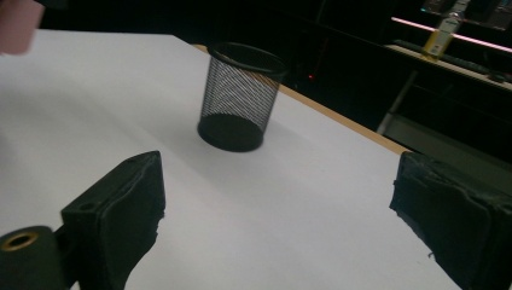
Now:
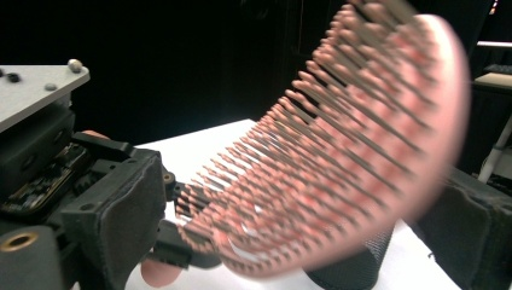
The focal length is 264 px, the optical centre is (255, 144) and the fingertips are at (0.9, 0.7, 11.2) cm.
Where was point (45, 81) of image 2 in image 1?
out of view
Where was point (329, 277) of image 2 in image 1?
[208, 131]
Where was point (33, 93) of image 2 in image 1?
out of view
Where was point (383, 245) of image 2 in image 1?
[265, 116]
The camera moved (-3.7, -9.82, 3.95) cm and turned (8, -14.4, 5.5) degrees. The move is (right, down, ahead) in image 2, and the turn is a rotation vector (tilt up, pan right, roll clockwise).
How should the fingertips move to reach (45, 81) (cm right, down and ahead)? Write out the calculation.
Same point in image 1: out of view, so can't triangulate
Estimated depth ~ 11.9 cm
Right of the camera = (x - centre x) * depth / focal length = (45 - 255) * 11.9 / 264 = -9.5 cm
Down from the camera = (y - centre y) * depth / focal length = (81 - 144) * 11.9 / 264 = -2.8 cm
Offset = (right, down, depth) - fingertips = (-9.5, -2.8, 11.9) - (0.9, 0.7, 11.2) = (-10.4, -3.5, 0.7) cm
Between the fingers? no
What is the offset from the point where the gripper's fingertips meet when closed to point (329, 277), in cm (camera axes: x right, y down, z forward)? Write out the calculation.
Same point in image 1: (208, 131)
Lens distortion: small
Corrected for the turn = (208, 131) rotated by (-8, 14.4, -5.5) degrees = (276, 169)
Parallax in y = 169 - 277 = -108 px
Pixels from centre = 169 - 144 = 25 px
Depth = (focal length * move down - pixels from centre * move ahead) / parallax = (264 * (-9.82) - 25 * 3.95) / (-108) = (-2592.48 - 98.75) / (-108) = -2691.23 / (-108) = 24.9 cm
Right of the camera = (x - centre x) * depth / focal length = (329 - 255) * 24.9 / 264 = 7.0 cm
Down from the camera = (y - centre y) * depth / focal length = (277 - 144) * 24.9 / 264 = 12.5 cm
Offset = (right, down, depth) - fingertips = (7.0, 12.5, 24.9) - (0.9, 0.7, 11.2) = (6.1, 11.8, 13.7) cm
Between the fingers? no
